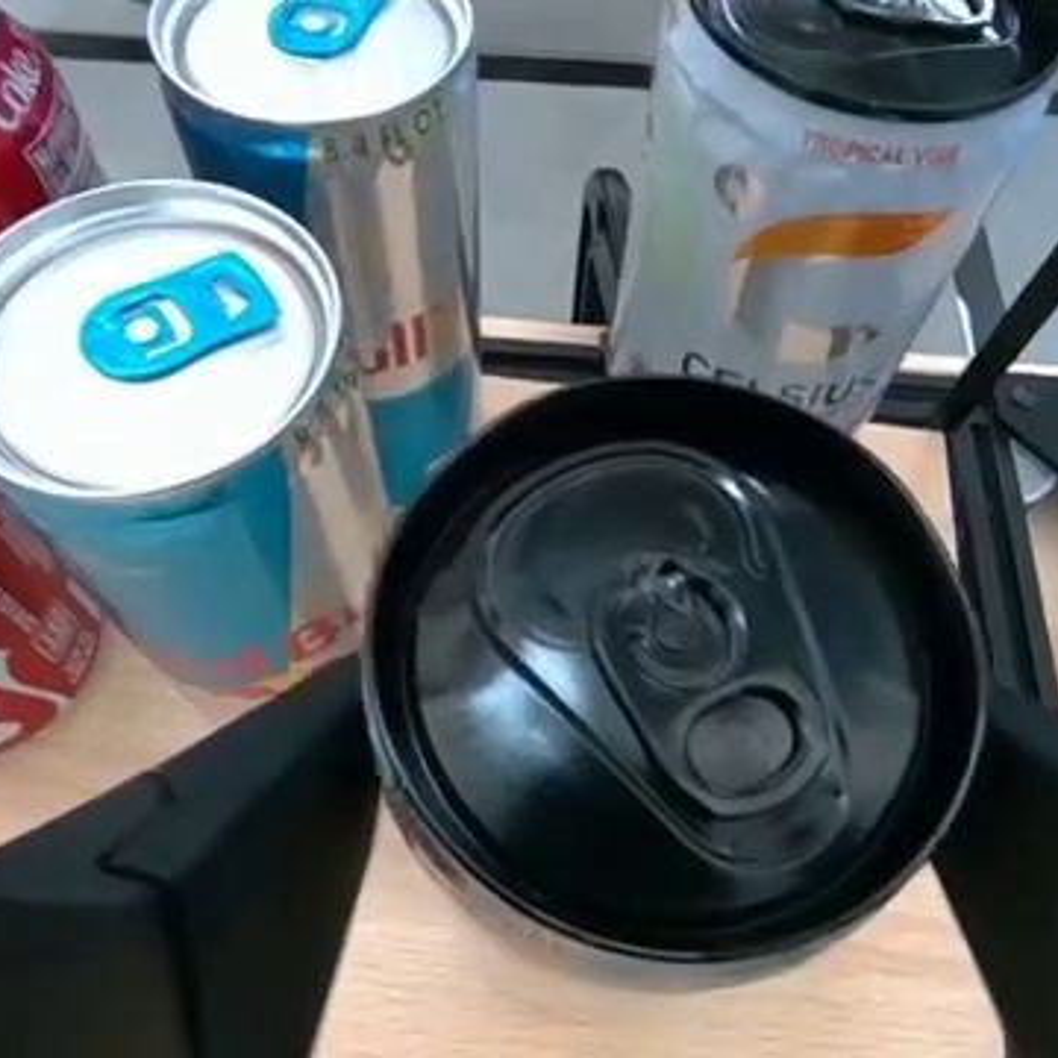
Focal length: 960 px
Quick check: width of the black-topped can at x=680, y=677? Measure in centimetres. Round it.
That'd be about 6 cm.
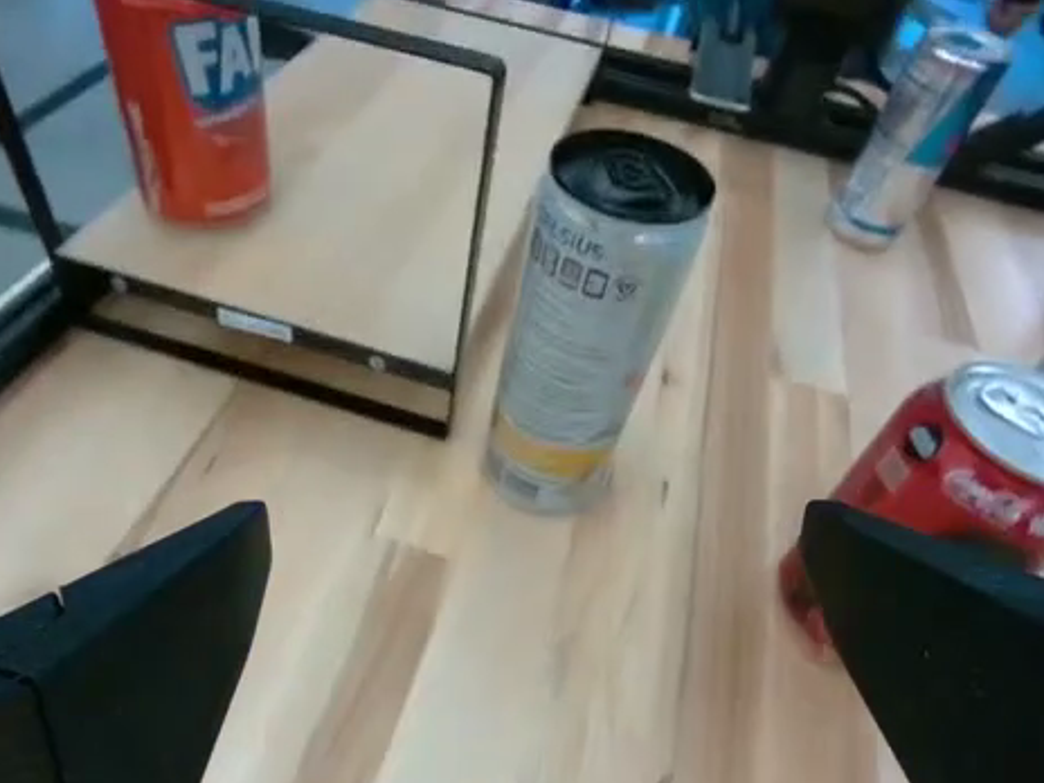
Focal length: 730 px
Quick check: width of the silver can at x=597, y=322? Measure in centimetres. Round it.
That'd be about 5 cm.
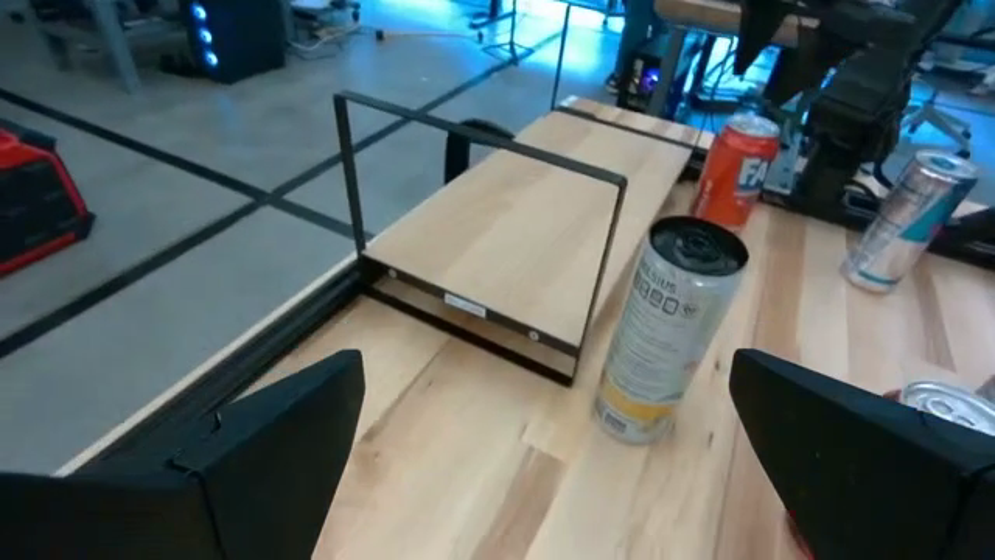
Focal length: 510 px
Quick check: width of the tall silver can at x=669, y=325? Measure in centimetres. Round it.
That'd be about 5 cm.
